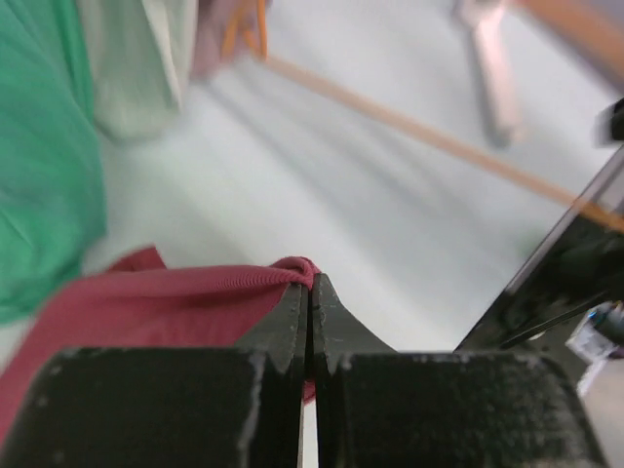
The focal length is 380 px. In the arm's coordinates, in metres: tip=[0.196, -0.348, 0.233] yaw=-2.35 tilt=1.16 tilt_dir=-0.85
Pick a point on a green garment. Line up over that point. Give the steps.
Green garment: pixel (51, 170)
Going straight down, the gripper lands at: (275, 319)
Error right in the picture ≈ -0.137 m
Error up in the picture ≈ 0.072 m
Picture right, in the arm's axes = (cos(yaw), sin(yaw)) = (cos(-2.35), sin(-2.35)) = (-0.703, -0.711)
Picture up, in the arm's axes = (-sin(yaw), cos(yaw)) = (0.711, -0.703)
Move = error right × picture right + error up × picture up = -0.137 × (-0.703, -0.711) + 0.072 × (0.711, -0.703) = (0.148, 0.047) m
New position = tip + move = (0.196, -0.348) + (0.148, 0.047) = (0.344, -0.301) m
Length of the move = √(0.148² + 0.047²) = 0.155 m
Already lined up (within 0.02 m)? 0.155 ≥ 0.02, so no
